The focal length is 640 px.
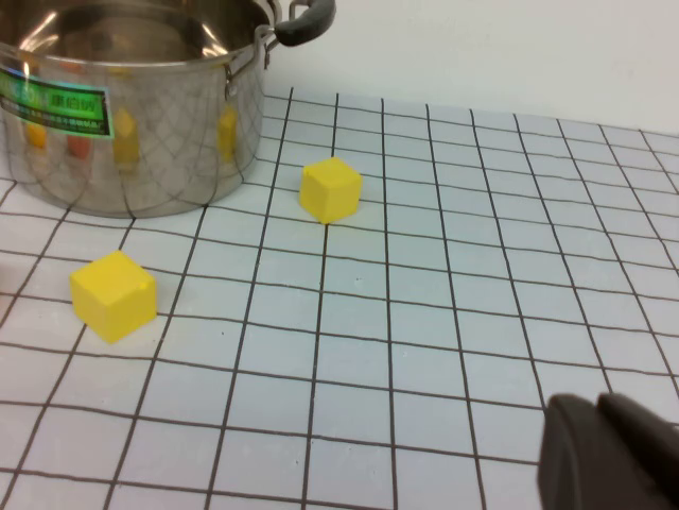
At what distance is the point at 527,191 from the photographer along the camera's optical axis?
2.001ft

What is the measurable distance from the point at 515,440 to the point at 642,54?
1.678ft

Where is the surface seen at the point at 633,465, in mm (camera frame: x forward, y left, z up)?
(89, -41, -27)

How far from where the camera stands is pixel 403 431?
1.261 feet

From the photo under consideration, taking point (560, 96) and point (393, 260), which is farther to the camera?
point (560, 96)

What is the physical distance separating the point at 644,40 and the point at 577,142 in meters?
0.13

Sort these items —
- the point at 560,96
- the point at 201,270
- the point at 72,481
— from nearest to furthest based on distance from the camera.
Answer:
the point at 72,481
the point at 201,270
the point at 560,96

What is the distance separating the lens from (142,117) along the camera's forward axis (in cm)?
43.3

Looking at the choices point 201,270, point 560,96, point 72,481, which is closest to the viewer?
point 72,481

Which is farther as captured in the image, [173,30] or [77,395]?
[173,30]

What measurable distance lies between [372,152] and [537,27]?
0.780 ft

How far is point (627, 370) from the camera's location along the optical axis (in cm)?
45.4

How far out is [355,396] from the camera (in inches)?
15.63

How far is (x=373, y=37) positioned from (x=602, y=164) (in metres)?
0.27

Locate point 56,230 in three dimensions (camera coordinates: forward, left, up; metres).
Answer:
(0.477, 0.206, 0.029)

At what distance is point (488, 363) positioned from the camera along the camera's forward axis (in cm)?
43.6

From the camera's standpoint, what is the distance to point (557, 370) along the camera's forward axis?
443mm

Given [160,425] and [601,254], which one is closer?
[160,425]

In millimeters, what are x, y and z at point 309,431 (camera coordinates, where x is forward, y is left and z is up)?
(374, 16, -94)

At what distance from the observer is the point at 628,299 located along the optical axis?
1.688ft

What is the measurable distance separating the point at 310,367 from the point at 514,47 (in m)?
0.47

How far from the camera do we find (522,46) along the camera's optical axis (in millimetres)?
699

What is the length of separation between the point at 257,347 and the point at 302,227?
0.14 meters
